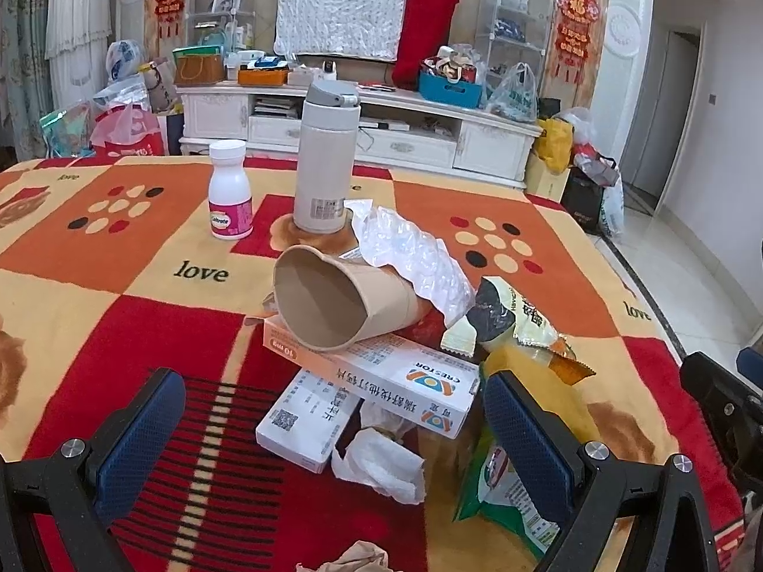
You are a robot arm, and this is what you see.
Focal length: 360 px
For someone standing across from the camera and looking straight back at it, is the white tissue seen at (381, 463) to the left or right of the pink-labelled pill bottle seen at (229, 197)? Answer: left
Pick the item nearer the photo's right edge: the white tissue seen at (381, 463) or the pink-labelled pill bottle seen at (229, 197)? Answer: the white tissue
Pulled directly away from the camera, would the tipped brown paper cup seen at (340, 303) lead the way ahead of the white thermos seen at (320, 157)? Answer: no
